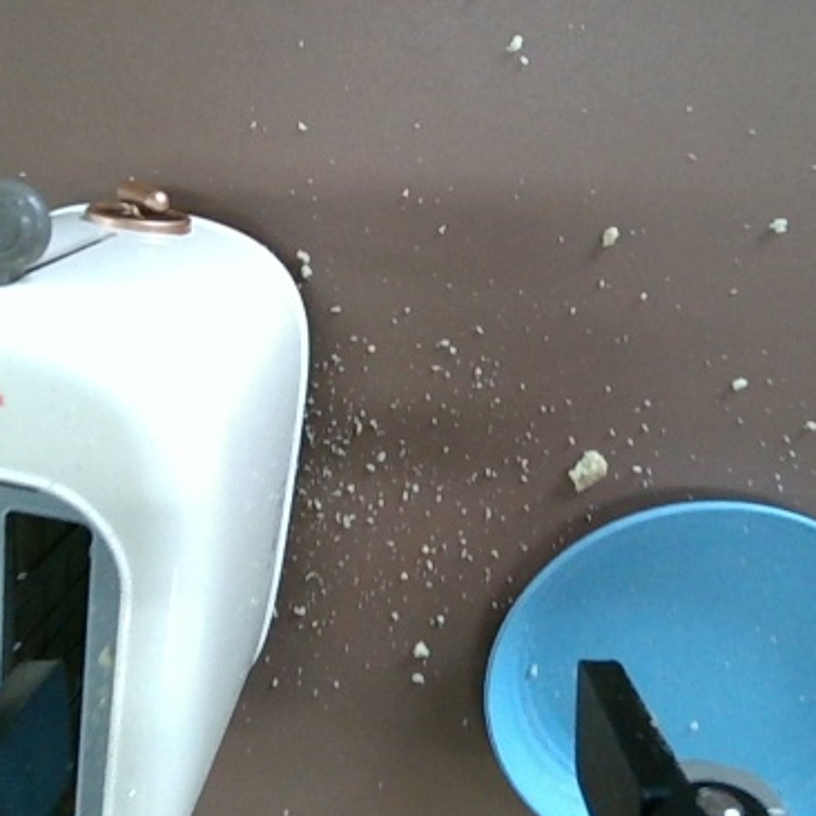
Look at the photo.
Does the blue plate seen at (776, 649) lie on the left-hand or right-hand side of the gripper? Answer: Should be right.
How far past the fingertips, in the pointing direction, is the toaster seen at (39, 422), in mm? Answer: 63 millimetres more.
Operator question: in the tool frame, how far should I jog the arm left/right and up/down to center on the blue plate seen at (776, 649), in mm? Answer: Go 194 millimetres right and 96 millimetres down.
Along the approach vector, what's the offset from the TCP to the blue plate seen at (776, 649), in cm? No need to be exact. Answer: Approx. 23 centimetres.
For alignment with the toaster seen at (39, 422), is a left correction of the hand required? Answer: Yes.
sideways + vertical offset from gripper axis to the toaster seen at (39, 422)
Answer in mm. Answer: Shift 78 millimetres left and 39 millimetres up.
